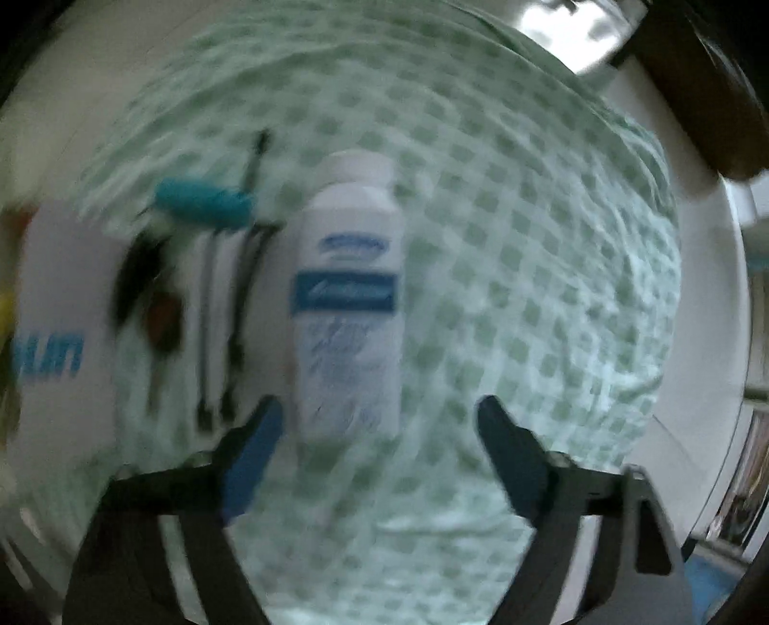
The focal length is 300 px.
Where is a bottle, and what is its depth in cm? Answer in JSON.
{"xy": [348, 283], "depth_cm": 10.8}
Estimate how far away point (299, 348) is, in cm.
11.0
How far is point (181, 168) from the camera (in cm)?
14.1
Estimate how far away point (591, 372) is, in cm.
16.9
